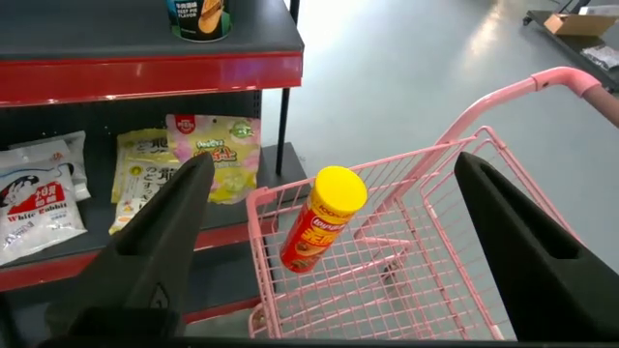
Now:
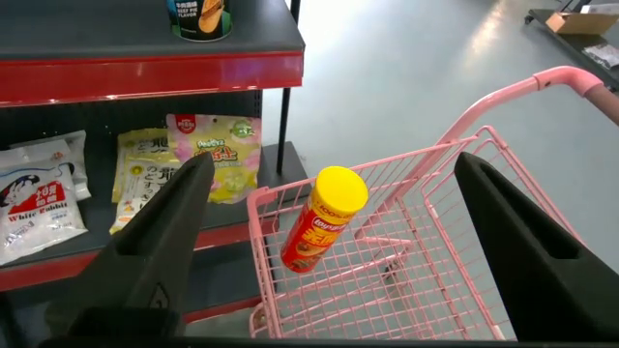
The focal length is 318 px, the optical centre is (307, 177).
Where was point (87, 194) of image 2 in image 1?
[87, 195]
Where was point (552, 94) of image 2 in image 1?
[550, 94]
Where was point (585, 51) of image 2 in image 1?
[583, 52]
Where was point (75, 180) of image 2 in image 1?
[75, 180]
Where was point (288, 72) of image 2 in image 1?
[287, 73]
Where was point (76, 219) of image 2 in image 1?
[76, 220]
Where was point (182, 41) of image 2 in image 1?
[181, 41]
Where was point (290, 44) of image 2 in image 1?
[289, 45]
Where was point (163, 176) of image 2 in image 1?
[163, 176]
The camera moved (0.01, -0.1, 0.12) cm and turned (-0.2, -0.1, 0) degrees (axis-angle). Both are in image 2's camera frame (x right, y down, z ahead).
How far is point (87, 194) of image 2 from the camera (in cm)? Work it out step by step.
In image 1: (87, 195)
Lens distortion: small
Corrected for the turn = (87, 195) rotated by (0.2, 0.1, 0) degrees = (88, 194)
Disparity in x = 88 − 87 = 1 px, too small to triangulate
Estimated depth ≈ 64.0 cm
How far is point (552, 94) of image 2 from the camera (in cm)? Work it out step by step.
In image 1: (550, 94)
Lens distortion: small
Corrected for the turn = (550, 94) rotated by (0.2, 0.1, 0) degrees = (551, 93)
Disparity in x = 551 − 552 = -1 px, too small to triangulate
Estimated depth ≈ 203.9 cm
